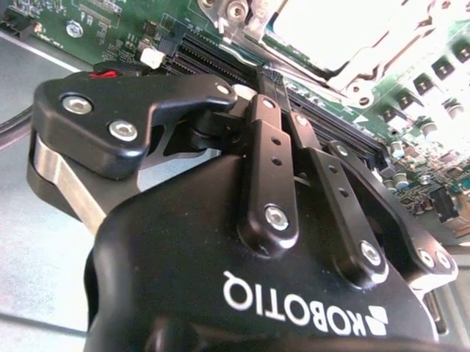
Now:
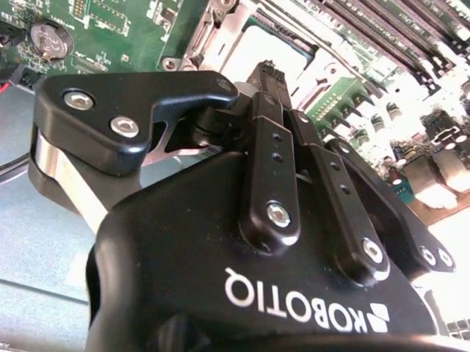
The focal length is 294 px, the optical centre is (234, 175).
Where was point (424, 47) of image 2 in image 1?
out of view
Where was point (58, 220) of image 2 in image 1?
[56, 215]
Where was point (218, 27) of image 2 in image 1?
out of view
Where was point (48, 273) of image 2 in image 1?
[43, 294]
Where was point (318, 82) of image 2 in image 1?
[417, 25]
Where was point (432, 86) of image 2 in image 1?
out of view
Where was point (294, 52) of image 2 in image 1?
out of view
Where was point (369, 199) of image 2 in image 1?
on the gripper
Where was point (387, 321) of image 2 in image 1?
on the gripper
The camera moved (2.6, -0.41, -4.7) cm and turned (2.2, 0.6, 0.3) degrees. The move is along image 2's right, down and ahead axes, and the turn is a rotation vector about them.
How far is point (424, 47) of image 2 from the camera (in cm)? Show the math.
Same point in image 1: out of view, so can't triangulate
Depth ≈ 15.4 cm
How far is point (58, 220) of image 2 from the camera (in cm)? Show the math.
Same point in image 1: (56, 215)
Lens distortion: small
Without the rotation = (56, 215) rotated by (-2.2, -0.6, -0.3) degrees = (51, 228)
Disparity in y = 228 − 220 = 8 px, too small to triangulate
Depth ≈ 15.7 cm
